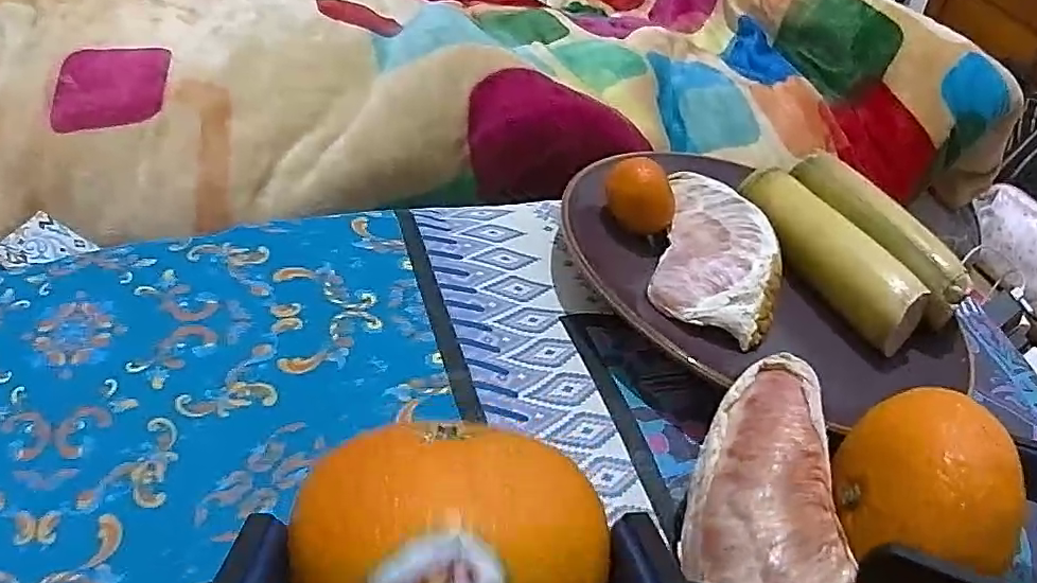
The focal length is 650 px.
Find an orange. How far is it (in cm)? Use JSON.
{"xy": [446, 549], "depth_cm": 9.8}
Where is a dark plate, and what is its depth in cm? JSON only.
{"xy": [617, 262], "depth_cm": 25.3}
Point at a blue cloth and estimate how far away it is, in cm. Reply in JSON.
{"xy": [81, 425], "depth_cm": 17.7}
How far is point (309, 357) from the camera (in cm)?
21.0
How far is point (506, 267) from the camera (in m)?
0.254
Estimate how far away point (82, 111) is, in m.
0.391
